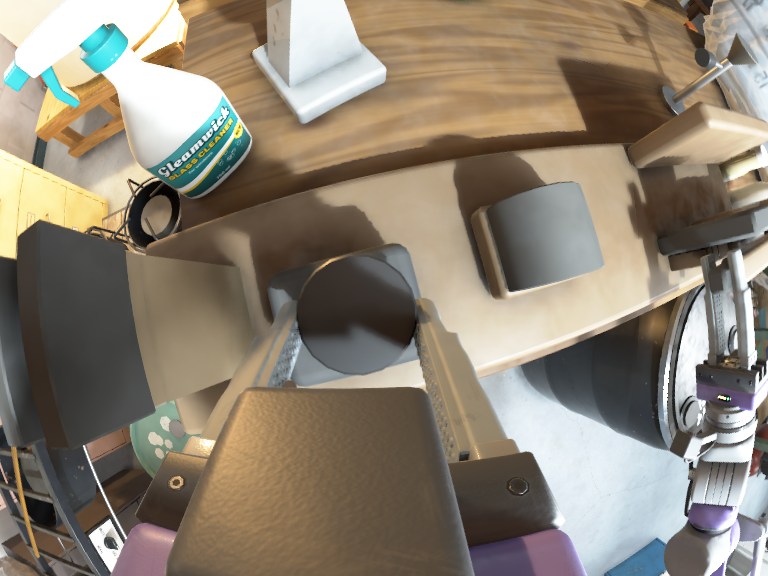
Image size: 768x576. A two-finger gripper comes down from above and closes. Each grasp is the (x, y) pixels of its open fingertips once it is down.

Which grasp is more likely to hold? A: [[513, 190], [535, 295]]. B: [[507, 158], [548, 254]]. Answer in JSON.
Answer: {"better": "A", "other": "finger_hits_object"}

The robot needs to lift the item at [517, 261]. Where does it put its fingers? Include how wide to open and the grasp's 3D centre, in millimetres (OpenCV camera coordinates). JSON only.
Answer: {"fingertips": [[528, 187], [561, 288]], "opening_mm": 85, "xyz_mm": [129, -40, 234]}

